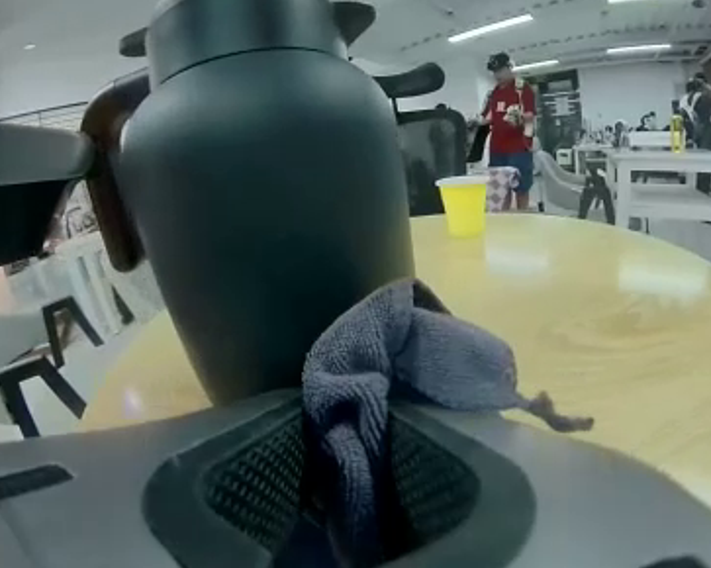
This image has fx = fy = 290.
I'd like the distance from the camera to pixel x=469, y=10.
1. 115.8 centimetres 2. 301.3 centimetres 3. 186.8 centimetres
2. 301.3 centimetres
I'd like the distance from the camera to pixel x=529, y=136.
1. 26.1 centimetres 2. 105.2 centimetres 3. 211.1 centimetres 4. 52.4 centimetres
3. 211.1 centimetres
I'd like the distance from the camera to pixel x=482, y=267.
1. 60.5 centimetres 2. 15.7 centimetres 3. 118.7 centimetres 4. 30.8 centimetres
4. 30.8 centimetres
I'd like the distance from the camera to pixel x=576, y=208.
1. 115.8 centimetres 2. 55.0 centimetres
1. 115.8 centimetres
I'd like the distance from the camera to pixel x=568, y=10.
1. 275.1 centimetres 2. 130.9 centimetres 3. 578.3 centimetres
1. 275.1 centimetres
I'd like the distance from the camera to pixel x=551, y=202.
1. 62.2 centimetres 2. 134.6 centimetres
2. 134.6 centimetres
